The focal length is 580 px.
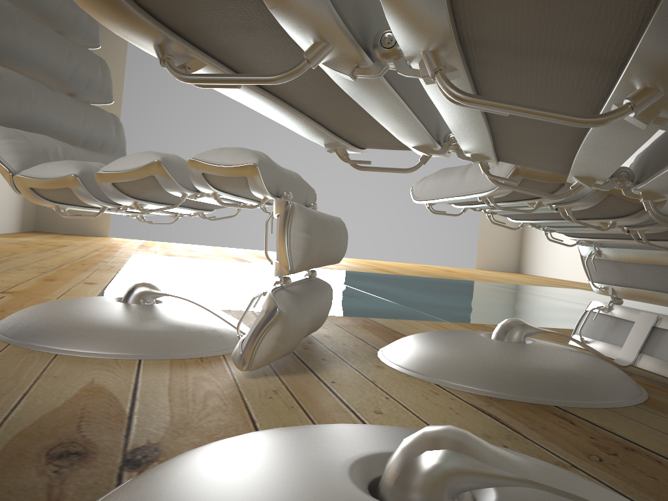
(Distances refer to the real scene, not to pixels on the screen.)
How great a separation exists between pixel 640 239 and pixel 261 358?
0.84 m

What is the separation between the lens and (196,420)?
731 millimetres

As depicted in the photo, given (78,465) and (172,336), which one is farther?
(172,336)

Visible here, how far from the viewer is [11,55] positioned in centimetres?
119

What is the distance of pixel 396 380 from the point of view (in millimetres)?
1046

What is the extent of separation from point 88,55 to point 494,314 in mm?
1720

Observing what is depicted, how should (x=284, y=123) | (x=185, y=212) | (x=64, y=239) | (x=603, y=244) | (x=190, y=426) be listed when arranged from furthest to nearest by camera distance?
(x=64, y=239), (x=603, y=244), (x=185, y=212), (x=190, y=426), (x=284, y=123)

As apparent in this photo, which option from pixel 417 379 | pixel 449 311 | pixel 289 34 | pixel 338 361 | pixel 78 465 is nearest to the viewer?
pixel 289 34

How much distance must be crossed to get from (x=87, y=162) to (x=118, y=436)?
0.60 meters

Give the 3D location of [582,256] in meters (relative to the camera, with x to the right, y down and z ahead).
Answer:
(0.68, 0.06, 1.58)

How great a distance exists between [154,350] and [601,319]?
1090 millimetres

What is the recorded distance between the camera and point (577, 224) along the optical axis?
1228 millimetres

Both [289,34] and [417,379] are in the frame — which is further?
[417,379]

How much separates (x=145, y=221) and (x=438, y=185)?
72cm

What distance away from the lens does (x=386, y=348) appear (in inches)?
50.2

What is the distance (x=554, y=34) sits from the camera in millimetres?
241

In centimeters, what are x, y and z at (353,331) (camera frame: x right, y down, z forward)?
(5, 26, 155)

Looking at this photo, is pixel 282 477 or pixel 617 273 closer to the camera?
pixel 282 477

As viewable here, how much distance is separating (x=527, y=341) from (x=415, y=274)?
11.5ft

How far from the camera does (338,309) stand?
1.98 metres

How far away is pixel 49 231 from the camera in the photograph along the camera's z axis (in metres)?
6.16

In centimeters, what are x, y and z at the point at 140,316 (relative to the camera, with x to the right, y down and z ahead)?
(-38, 16, 114)

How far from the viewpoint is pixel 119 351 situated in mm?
1018
